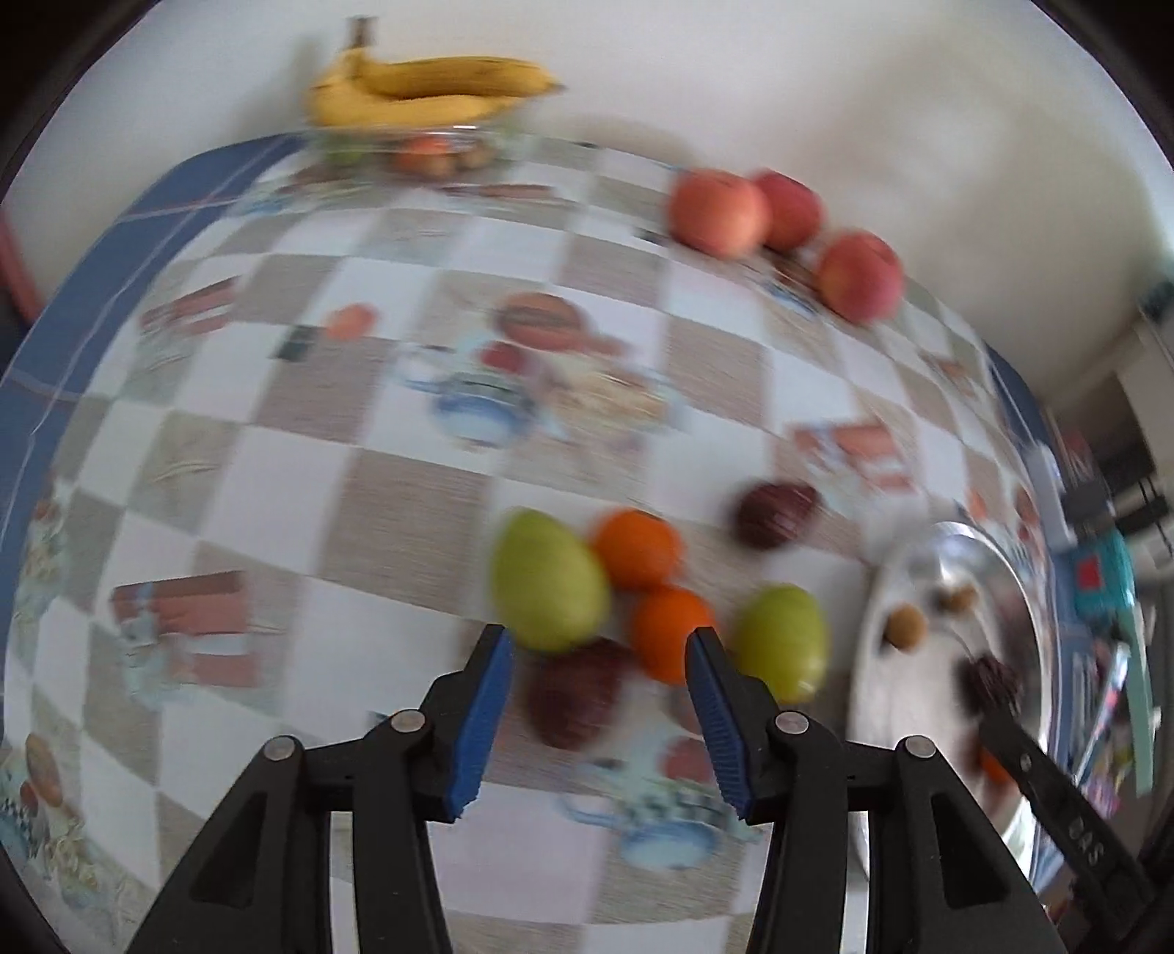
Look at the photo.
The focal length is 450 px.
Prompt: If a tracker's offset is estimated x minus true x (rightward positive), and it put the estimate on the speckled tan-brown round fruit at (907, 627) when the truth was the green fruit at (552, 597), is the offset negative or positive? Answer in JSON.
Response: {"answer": "positive"}

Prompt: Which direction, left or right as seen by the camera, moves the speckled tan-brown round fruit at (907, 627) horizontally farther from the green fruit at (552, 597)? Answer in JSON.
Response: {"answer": "right"}

